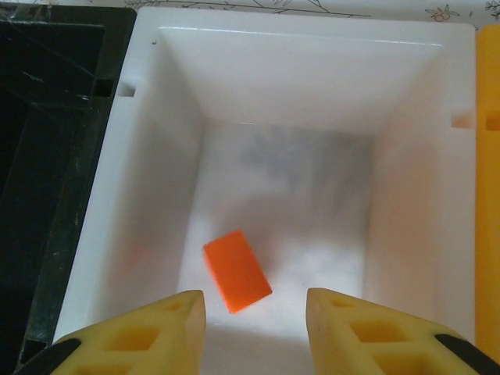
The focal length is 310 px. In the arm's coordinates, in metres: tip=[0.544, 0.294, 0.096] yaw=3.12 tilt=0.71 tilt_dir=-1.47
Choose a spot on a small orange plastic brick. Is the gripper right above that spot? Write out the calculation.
Small orange plastic brick: at (242, 283)
Spot straight below the gripper: (264, 293)
Offset right in the picture ≈ -0.009 m
Offset up in the picture ≈ 0.005 m
Picture right, in the arm's axes = (cos(yaw), sin(yaw)) = (cos(3.12), sin(3.12)) = (-1.000, 0.022)
Picture up, in the arm's axes = (-sin(yaw), cos(yaw)) = (-0.022, -1.000)
Move = offset right * picture right + offset up * picture up = -0.009 * (-1.000, 0.022) + 0.005 * (-0.022, -1.000) = (0.009, -0.005) m
Goal = tip + move = (0.544, 0.294) + (0.009, -0.005) = (0.553, 0.289) m
Length of the move = sqrt(0.009^2 + (-0.005)^2) = 0.010 m
Lined up (within 0.02 m)? 0.010 < 0.02, so yes
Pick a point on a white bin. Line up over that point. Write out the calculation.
White bin: at (315, 134)
Spot straight below the gripper: (264, 293)
Offset right in the picture ≈ 0.030 m
Offset up in the picture ≈ 0.086 m
Picture right, in the arm's axes = (cos(yaw), sin(yaw)) = (cos(3.12), sin(3.12)) = (-1.000, 0.022)
Picture up, in the arm's axes = (-sin(yaw), cos(yaw)) = (-0.022, -1.000)
Move = offset right * picture right + offset up * picture up = 0.030 * (-1.000, 0.022) + 0.086 * (-0.022, -1.000) = (-0.032, -0.085) m
Goal = tip + move = (0.544, 0.294) + (-0.032, -0.085) = (0.512, 0.209) m
Length of the move = sqrt((-0.032)^2 + (-0.085)^2) = 0.091 m
Lined up before moving (within 0.02 m)? 0.091 >= 0.02, so no
